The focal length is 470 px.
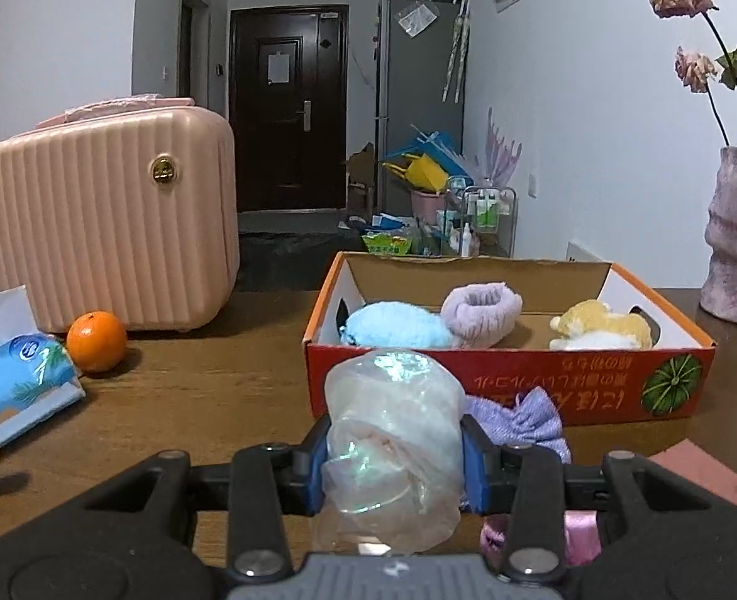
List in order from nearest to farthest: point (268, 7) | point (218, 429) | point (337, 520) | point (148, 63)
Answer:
point (337, 520), point (218, 429), point (148, 63), point (268, 7)

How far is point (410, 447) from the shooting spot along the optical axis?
0.381 feet

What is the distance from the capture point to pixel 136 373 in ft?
1.347

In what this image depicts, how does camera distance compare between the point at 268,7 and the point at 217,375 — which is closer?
the point at 217,375

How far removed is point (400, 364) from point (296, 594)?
0.088 metres

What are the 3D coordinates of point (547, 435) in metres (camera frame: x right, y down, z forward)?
(0.117, 0.089, 0.284)

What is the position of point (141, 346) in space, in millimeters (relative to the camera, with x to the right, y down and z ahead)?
(-244, 48, 464)

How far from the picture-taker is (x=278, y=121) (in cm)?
443.6

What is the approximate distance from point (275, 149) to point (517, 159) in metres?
3.167

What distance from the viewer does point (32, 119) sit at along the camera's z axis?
2172 millimetres

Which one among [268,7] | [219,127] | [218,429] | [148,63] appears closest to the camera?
[218,429]

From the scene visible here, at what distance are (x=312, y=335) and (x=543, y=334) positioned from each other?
0.280 m

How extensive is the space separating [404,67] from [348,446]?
9.897ft

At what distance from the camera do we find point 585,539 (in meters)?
0.178

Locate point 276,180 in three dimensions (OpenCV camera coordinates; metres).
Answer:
(-0.954, -1.225, 4.676)

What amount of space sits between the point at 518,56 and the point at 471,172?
0.653 metres

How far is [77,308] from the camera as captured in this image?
1.474 ft

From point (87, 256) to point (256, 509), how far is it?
1.496ft

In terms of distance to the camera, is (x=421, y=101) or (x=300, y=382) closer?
(x=300, y=382)

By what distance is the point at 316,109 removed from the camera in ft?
14.516

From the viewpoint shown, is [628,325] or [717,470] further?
[628,325]

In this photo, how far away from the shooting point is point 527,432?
11.29 inches

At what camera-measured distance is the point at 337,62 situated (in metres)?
4.256
